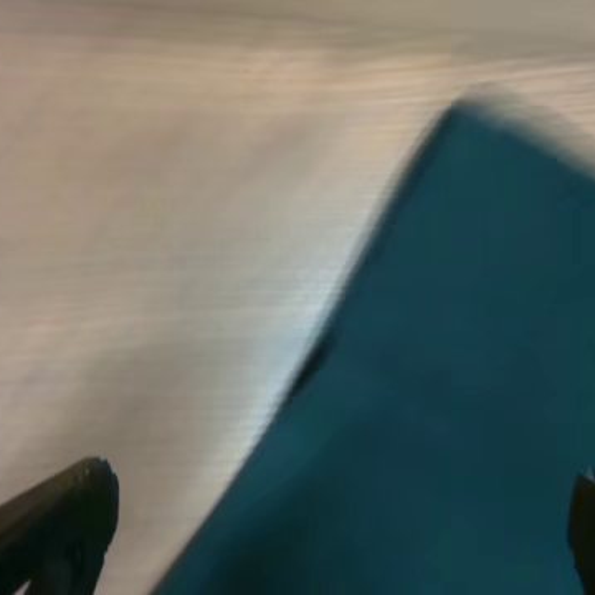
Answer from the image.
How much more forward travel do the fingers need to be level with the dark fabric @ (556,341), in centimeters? 16.3 cm
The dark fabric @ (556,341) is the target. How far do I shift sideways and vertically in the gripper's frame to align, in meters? right: 0.106 m, down: 0.066 m
